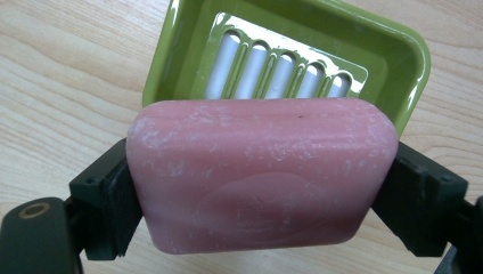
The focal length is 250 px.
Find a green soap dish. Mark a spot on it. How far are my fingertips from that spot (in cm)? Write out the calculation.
Where the fingertips would meet: pixel (260, 151), depth ≈ 11.2 cm
Green soap dish: pixel (392, 42), depth ≈ 12.0 cm
Ahead = object depth − fingertip depth = 12.0 − 11.2 = 0.8 cm
Right of the fingertips ≈ 6.5 cm
Down from the fingertips ≈ -5.2 cm
Total distance = √(ahead² + right² + down²) = √(0.8² + 6.5² + (-5.2)²) = 8.4 cm
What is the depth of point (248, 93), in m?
0.147
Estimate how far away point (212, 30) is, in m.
0.140
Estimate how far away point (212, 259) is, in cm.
17.8
